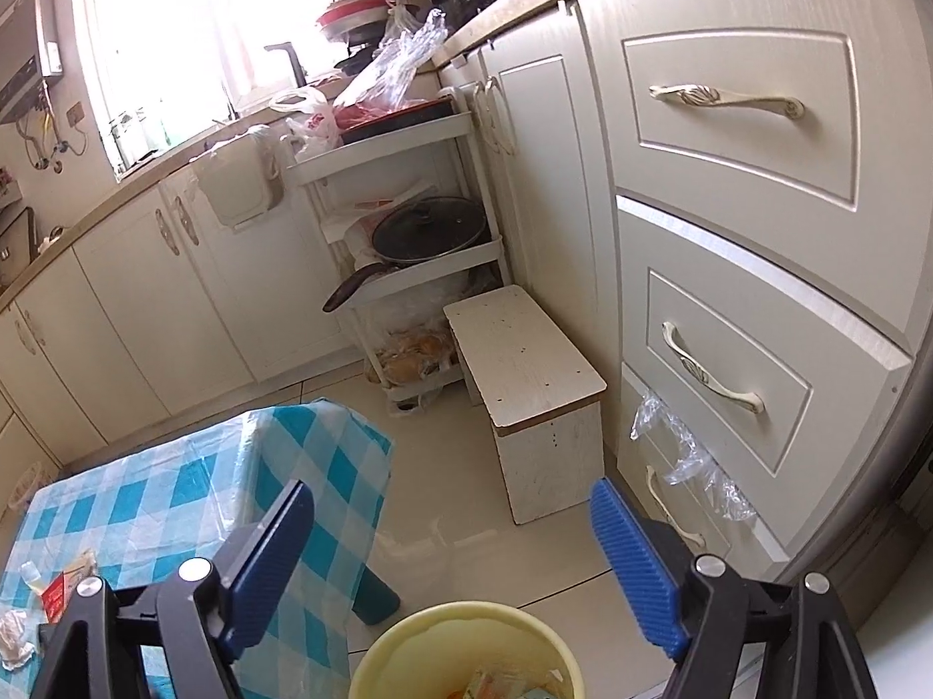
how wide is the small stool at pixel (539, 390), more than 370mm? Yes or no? No.
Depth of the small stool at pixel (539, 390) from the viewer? 568mm.
